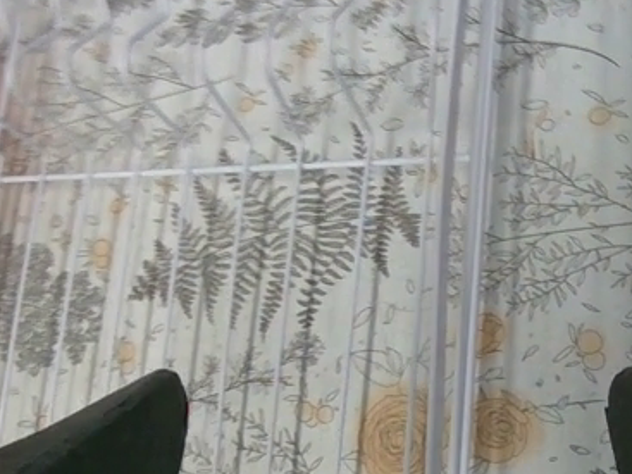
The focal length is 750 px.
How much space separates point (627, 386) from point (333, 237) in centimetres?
22.8

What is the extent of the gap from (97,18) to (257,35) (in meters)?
0.111

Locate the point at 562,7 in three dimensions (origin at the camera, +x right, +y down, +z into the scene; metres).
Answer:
(0.111, -0.103, 0.332)

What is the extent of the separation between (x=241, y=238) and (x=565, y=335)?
0.537 feet

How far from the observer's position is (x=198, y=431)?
35.6cm

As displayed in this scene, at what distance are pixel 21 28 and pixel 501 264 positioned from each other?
0.335m

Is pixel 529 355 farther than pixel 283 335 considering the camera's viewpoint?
No

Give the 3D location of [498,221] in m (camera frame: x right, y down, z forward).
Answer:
(0.080, -0.007, 0.319)

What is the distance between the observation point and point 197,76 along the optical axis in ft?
1.353

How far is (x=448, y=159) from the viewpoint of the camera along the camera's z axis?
0.335 metres

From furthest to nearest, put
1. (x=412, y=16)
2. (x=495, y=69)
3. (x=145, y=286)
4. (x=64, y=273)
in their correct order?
(x=64, y=273) → (x=145, y=286) → (x=412, y=16) → (x=495, y=69)

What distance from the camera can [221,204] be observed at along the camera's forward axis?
0.384m

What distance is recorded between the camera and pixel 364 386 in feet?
1.069

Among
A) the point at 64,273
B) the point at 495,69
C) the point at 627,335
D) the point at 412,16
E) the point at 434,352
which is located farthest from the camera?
the point at 64,273

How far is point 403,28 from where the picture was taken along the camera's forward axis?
0.365 metres

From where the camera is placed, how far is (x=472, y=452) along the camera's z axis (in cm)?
29.7

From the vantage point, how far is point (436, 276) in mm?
324

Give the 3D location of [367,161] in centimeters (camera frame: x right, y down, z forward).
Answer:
(2.5, -3.5, 35.5)

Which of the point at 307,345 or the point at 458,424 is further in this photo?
the point at 307,345

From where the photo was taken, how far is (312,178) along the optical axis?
14.37 inches

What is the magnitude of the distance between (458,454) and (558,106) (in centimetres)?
15.6

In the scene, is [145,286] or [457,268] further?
[145,286]

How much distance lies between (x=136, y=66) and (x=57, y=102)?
55mm
